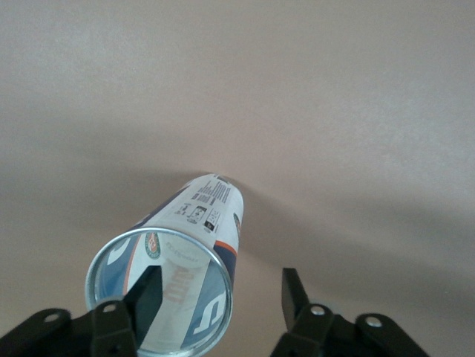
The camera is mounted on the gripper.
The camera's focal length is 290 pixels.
Input: Work out how far the gripper fingertips are from the can.
Output: 0.041 meters.
